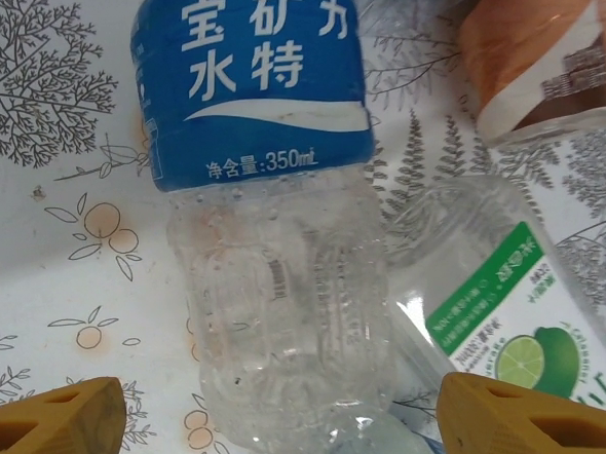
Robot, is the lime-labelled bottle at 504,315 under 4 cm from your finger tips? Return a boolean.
false
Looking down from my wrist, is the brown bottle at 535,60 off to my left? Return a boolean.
false
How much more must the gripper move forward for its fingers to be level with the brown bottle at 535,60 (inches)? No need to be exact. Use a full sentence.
Ignoring sideways offset, the brown bottle at 535,60 is ahead of the fingertips along the tool axis by 3 in.
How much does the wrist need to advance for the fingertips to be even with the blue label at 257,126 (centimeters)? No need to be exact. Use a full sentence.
Looking down the gripper's axis, the fingertips are behind the blue label at 257,126 by 2 cm.
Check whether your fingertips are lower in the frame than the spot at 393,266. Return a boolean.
True.
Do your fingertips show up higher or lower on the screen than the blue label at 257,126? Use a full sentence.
The fingertips are lower in the shot.
